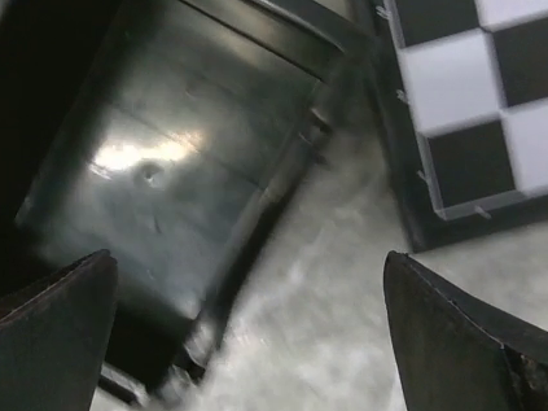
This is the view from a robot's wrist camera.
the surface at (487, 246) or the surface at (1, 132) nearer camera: The surface at (1, 132).
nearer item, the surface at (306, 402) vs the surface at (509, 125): The surface at (509, 125).
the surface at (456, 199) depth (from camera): 220 mm.
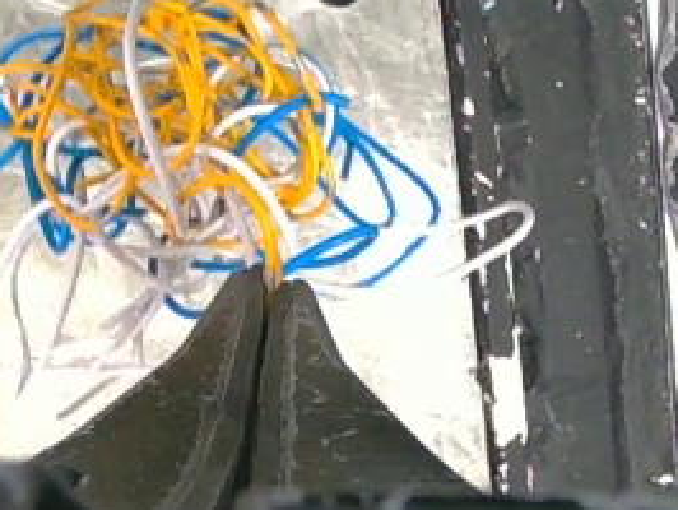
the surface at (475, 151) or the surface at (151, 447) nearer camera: The surface at (151, 447).
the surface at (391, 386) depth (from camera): 320 mm.
